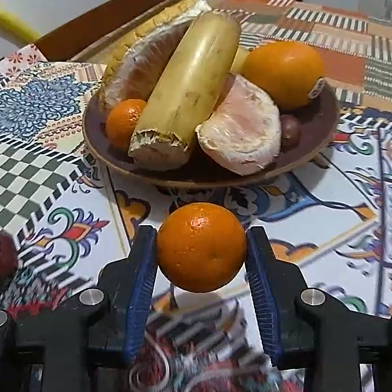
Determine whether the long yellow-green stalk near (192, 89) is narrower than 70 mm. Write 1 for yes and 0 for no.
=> 1
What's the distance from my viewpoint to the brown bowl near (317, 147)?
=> around 184 mm
